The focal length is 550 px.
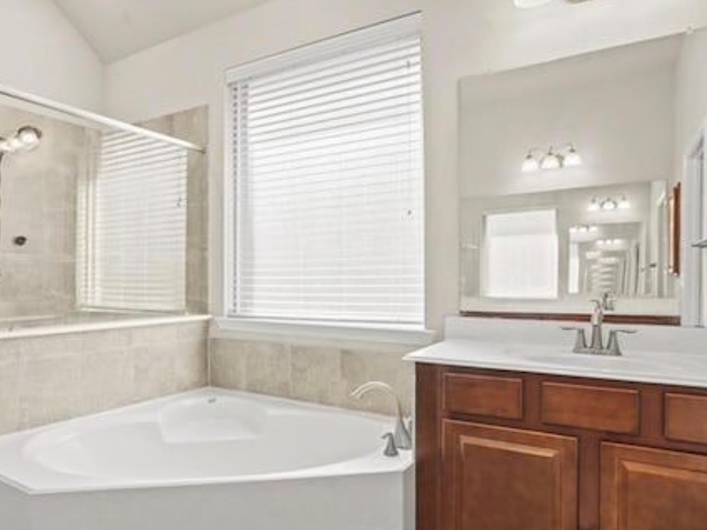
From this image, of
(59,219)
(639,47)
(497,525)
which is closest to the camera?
(497,525)

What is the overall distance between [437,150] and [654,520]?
1609mm

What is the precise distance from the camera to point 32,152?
2.50 m

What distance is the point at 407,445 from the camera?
83.0 inches

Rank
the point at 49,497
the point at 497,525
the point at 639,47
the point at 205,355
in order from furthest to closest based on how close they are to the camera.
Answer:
1. the point at 205,355
2. the point at 639,47
3. the point at 497,525
4. the point at 49,497

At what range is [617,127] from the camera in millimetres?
2267

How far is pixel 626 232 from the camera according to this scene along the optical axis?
2.24 meters

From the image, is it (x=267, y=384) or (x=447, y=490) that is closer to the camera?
(x=447, y=490)

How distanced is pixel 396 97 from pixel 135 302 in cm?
170

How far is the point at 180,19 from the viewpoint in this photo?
321cm

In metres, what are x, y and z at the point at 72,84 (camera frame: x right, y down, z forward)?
(-1.83, -1.18, 3.44)

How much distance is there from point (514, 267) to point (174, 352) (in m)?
1.76

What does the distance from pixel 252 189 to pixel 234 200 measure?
0.13 metres

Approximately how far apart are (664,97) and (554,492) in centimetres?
147

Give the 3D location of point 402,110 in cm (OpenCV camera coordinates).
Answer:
(22, -74, 272)

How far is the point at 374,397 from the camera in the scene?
264 cm

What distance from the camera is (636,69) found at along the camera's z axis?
2245 millimetres

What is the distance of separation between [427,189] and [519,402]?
1.09 meters

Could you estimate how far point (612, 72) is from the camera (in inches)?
89.6

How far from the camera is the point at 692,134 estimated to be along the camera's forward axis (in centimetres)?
216

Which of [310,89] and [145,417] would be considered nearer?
[145,417]

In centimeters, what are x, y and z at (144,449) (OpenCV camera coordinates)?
(-96, 85, 242)
